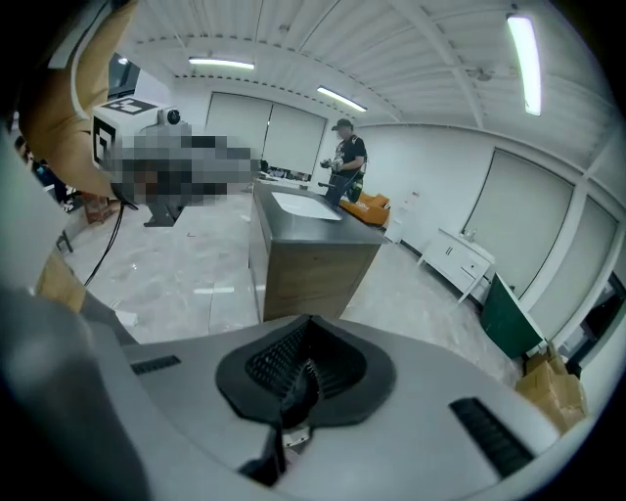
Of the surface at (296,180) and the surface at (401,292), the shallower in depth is the surface at (401,292).
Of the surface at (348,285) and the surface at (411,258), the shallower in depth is the surface at (348,285).
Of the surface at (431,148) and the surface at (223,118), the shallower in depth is the surface at (431,148).
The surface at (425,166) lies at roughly 2.48 meters from the camera.
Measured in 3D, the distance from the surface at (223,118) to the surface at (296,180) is 3.00 meters.
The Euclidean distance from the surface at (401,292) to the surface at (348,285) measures 1.32 meters.
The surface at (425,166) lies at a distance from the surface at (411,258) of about 2.02 meters.
